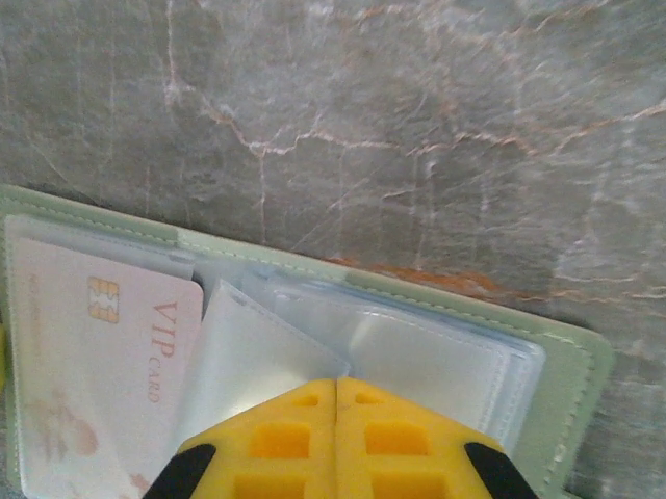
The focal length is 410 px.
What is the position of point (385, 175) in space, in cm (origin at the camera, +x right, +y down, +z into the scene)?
(1.1, -1.6, 9.0)

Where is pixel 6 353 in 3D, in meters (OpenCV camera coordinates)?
(-0.103, 0.034, 0.126)

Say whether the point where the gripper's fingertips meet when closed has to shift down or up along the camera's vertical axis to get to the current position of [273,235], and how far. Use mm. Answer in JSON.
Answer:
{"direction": "up", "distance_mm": 38}

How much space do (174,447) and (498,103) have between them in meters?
0.117

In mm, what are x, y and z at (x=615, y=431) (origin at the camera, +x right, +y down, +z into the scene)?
(63, 42, 91)

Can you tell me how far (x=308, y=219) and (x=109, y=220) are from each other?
2.20 inches

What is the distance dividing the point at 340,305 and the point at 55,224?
79 millimetres

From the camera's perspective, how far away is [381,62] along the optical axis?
85 mm

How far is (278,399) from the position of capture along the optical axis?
80 millimetres

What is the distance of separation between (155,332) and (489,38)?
4.01 inches

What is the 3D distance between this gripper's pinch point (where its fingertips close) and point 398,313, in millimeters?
24

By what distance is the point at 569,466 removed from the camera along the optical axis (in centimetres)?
9.5

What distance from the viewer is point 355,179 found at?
92 millimetres

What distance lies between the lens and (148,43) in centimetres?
9.6

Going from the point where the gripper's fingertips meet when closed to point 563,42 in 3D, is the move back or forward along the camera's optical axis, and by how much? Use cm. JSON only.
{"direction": "back", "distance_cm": 1.7}

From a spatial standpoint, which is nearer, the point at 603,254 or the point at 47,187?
the point at 603,254

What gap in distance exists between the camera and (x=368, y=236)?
9.4cm

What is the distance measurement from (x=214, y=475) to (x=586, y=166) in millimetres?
85

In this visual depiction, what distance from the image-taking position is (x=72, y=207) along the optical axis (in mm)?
110

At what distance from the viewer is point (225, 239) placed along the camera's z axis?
0.101m

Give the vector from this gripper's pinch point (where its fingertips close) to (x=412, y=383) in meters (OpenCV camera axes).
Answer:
(0.018, -0.003, 0.003)

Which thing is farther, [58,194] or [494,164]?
[58,194]

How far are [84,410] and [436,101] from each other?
12.5 cm

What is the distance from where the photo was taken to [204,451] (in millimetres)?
62
